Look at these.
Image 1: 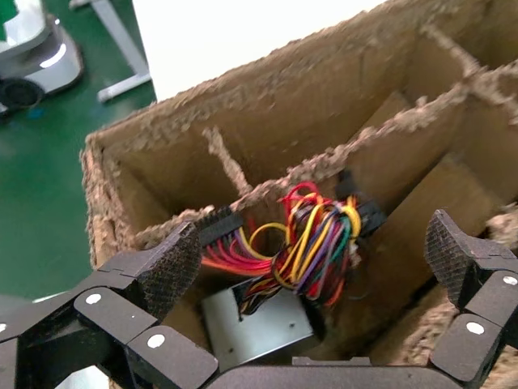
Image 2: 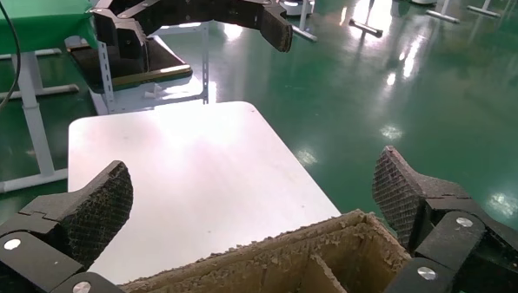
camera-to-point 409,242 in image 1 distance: 13.6 in
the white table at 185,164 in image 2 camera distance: 35.7 in
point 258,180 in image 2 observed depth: 34.6 in
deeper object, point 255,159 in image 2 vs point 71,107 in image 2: point 71,107 in image 2
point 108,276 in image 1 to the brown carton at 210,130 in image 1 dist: 7.1 in
